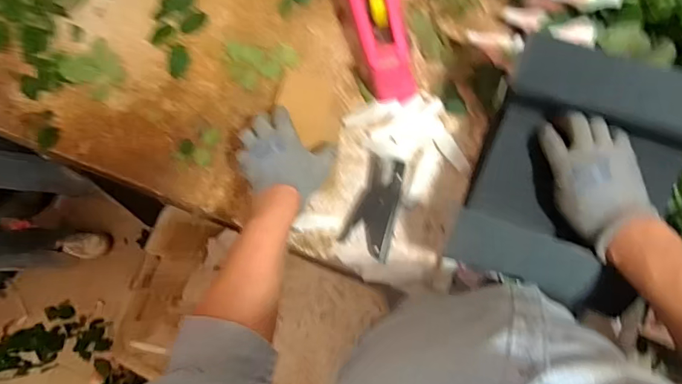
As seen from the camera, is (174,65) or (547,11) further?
(174,65)

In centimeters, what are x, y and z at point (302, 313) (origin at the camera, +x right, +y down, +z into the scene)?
(-10.8, 35.7, 130.8)

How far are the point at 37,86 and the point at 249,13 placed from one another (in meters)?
0.394

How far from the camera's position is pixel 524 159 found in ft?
1.726

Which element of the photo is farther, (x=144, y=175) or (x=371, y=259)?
(x=144, y=175)

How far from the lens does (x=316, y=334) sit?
1300 millimetres

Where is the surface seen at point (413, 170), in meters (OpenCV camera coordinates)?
(0.110, -0.031, 0.660)

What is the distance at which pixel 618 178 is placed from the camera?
43.6 centimetres

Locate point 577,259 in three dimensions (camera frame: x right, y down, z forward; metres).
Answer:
(0.262, 0.074, 0.471)

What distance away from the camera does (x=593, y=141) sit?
46.4 centimetres

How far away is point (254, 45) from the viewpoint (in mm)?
741

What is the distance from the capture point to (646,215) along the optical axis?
409 mm

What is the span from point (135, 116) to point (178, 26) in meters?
0.165

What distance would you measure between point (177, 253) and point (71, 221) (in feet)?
1.856

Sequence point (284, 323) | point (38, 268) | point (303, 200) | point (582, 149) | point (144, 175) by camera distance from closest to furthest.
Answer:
point (582, 149), point (303, 200), point (144, 175), point (284, 323), point (38, 268)

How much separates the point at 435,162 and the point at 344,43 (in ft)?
0.800

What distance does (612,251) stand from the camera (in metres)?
0.416

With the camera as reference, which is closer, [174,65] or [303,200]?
[303,200]

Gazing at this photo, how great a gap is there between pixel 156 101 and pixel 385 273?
473 mm

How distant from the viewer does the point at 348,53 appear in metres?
0.720

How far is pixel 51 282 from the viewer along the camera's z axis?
1663 millimetres

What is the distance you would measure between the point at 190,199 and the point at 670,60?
2.310ft

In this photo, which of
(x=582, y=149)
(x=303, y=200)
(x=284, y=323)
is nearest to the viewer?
(x=582, y=149)
